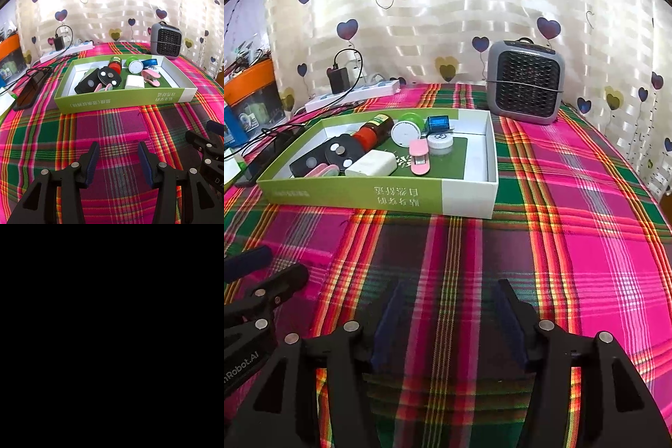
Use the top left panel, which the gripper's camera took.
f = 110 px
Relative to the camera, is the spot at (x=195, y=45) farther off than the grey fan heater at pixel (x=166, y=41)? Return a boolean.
True
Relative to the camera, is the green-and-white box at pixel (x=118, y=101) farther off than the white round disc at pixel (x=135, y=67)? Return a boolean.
False
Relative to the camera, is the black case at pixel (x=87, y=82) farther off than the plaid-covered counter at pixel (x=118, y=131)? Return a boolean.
True
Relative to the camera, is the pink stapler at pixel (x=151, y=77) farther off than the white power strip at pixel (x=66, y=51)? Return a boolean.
False
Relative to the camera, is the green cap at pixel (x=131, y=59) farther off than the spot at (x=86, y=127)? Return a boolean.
True
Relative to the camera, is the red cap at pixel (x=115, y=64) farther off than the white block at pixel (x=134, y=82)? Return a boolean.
True
